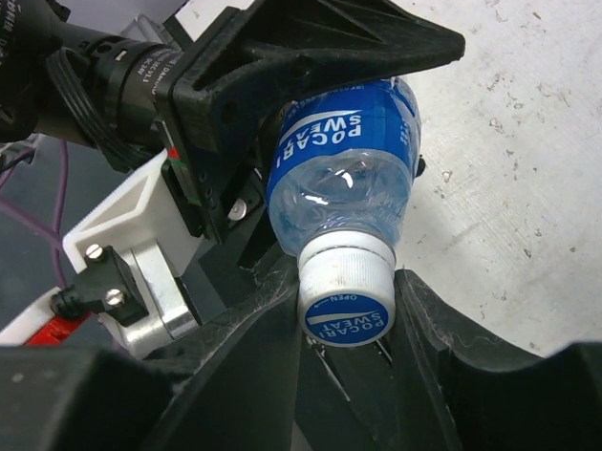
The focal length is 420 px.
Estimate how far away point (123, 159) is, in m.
0.189
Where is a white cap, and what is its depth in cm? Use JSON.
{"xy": [347, 260], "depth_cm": 11.9}
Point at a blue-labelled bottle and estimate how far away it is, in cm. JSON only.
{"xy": [347, 152], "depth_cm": 13.7}
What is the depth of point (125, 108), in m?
0.177
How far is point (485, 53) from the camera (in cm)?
48.9
